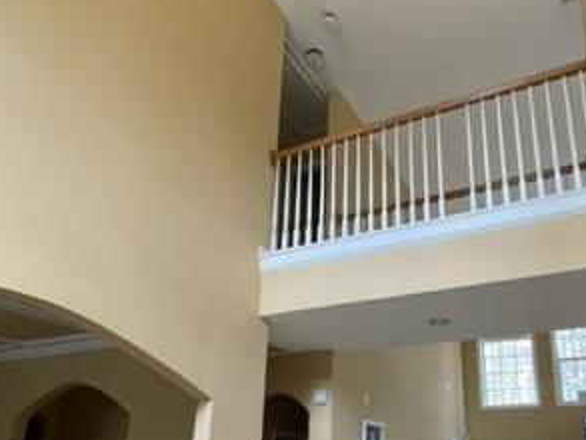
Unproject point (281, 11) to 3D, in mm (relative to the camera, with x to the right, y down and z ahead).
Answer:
(-66, -1763, 5061)

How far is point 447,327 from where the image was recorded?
3.72 metres

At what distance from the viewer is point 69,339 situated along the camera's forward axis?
4.52 meters

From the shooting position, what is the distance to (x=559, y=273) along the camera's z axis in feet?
9.34

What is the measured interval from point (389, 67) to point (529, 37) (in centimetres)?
132

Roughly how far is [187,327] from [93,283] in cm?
65

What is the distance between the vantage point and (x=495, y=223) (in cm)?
314

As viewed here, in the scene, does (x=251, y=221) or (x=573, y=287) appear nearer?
(x=573, y=287)

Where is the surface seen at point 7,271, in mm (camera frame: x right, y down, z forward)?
(-1145, 231, 2263)

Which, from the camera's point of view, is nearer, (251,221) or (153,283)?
(153,283)

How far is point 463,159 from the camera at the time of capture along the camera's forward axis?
6.46 metres

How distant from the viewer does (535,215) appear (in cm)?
304

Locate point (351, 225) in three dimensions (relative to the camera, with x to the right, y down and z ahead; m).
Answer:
(0.55, 0.08, 4.86)

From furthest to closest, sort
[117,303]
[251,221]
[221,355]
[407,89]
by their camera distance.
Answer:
[407,89] > [251,221] > [221,355] > [117,303]

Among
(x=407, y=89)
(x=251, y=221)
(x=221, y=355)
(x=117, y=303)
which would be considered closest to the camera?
(x=117, y=303)

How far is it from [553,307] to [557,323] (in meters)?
0.34

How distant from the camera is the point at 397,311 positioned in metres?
3.48

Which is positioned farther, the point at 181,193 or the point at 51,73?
the point at 181,193

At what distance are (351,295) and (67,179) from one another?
175 cm

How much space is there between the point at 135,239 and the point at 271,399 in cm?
290

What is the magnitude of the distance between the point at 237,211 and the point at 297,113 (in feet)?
8.53

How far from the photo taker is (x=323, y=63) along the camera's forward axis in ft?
18.1

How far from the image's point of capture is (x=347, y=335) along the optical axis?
402cm
